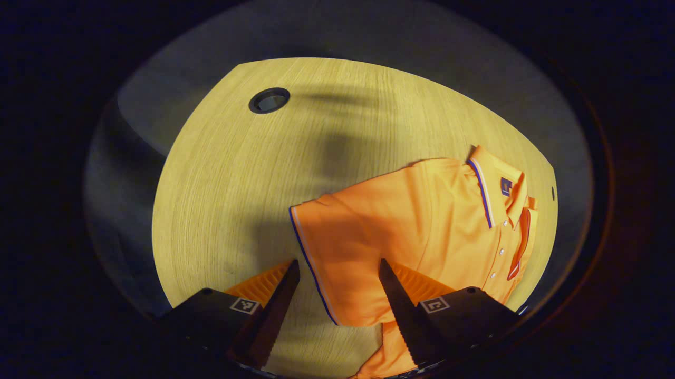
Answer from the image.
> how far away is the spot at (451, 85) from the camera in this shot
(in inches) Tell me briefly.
From the viewpoint of this photo, the spot at (451, 85) is 8.3 in away.
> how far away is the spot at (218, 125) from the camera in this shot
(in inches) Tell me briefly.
From the viewpoint of this photo, the spot at (218, 125) is 6.7 in away.
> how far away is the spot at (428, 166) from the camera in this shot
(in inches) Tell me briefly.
From the viewpoint of this photo, the spot at (428, 166) is 6.7 in away.
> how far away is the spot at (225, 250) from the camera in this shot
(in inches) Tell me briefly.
From the viewpoint of this photo, the spot at (225, 250) is 5.3 in away.
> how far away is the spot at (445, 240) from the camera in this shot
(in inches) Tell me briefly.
From the viewpoint of this photo, the spot at (445, 240) is 5.9 in away.
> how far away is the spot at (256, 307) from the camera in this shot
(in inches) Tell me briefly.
From the viewpoint of this photo, the spot at (256, 307) is 2.4 in away.
